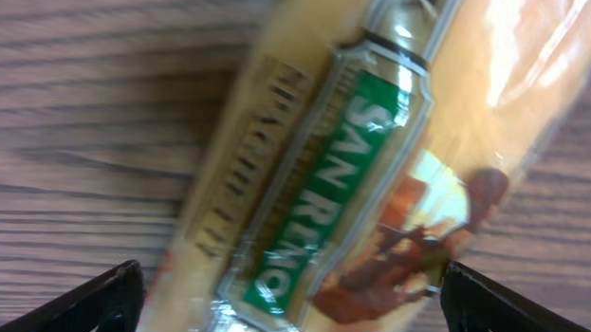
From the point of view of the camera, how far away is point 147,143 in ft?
0.346

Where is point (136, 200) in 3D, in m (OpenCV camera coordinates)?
(-0.058, 0.013, 0.111)

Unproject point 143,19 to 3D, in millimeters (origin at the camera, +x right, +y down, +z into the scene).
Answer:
(-47, -46, 94)

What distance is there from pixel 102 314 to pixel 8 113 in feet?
0.251

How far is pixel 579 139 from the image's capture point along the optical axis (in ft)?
0.373

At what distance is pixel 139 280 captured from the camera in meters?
0.093

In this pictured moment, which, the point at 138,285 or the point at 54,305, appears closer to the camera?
the point at 54,305

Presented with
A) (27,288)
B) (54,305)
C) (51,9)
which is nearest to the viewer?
(54,305)

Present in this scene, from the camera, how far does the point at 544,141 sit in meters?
0.112

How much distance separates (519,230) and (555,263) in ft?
0.080

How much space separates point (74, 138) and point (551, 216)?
0.181m

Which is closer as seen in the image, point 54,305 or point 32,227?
point 54,305

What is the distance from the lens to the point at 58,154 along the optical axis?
105 mm

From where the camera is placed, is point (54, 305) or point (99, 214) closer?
point (54, 305)

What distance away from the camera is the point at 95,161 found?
0.106 m

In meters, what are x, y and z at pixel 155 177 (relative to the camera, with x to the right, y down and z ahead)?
(-0.050, 0.004, 0.109)

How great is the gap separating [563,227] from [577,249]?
0.014 meters

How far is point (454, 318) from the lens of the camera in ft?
0.290

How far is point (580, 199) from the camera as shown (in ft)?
0.397

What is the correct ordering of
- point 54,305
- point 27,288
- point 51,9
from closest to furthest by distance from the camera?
point 54,305 → point 51,9 → point 27,288

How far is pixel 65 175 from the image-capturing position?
107mm

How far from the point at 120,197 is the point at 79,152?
0.021 metres

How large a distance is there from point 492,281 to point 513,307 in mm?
12
